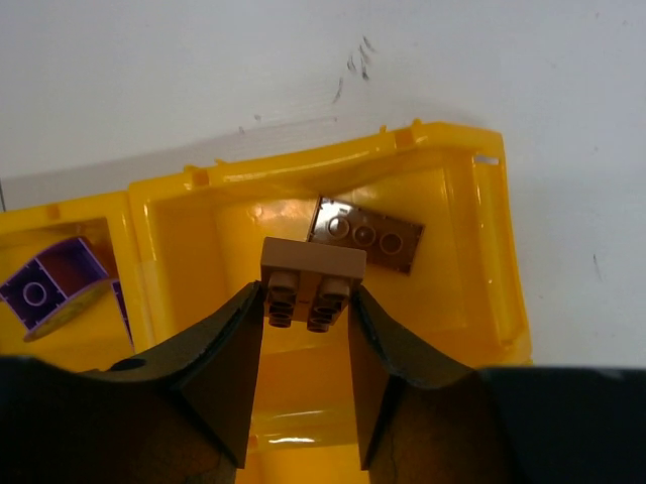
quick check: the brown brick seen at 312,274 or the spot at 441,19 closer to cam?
the brown brick seen at 312,274
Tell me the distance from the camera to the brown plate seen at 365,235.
23.2 cm
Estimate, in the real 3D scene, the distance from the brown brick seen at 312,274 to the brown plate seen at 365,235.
11.8 cm
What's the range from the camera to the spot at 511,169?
23.6 cm
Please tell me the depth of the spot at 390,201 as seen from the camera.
23.8 cm
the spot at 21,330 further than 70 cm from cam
no
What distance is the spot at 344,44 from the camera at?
23.9 cm
